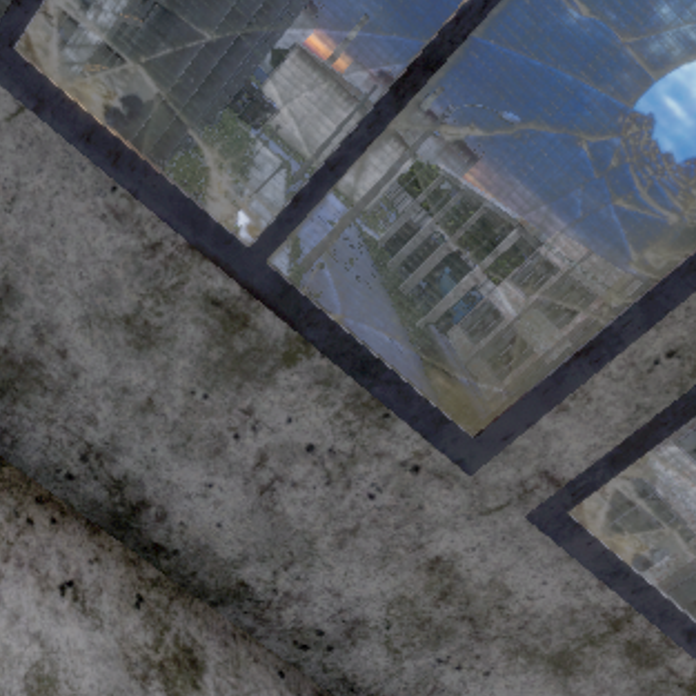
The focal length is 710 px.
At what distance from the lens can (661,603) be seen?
6.92 ft

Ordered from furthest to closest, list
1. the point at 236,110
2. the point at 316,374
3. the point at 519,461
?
1. the point at 236,110
2. the point at 519,461
3. the point at 316,374

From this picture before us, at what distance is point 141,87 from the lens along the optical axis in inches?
292

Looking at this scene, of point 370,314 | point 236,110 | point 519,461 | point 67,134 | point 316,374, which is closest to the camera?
point 67,134

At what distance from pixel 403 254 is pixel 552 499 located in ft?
176

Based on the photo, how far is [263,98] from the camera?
204ft

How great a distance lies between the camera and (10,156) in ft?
4.90

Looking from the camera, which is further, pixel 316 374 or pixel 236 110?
pixel 236 110

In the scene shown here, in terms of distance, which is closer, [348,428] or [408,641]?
[348,428]

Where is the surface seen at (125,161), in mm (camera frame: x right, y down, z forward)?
(-498, -417, 1522)

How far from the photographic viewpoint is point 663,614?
83.6 inches

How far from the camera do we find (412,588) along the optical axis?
2030mm

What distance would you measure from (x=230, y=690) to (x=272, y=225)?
1197 millimetres

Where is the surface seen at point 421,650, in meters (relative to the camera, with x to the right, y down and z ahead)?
(0.19, 0.87, 2.12)

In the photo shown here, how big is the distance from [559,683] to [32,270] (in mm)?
1866

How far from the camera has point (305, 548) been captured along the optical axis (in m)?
1.95

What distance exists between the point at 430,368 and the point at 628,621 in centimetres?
3535

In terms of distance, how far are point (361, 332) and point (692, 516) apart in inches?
545

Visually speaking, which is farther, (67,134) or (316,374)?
(316,374)

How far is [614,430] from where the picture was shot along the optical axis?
74.5 inches

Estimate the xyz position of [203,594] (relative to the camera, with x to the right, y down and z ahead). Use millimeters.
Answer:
(-421, 708, 1987)

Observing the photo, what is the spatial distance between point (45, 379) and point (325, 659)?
3.81 ft

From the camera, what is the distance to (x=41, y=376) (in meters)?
1.69
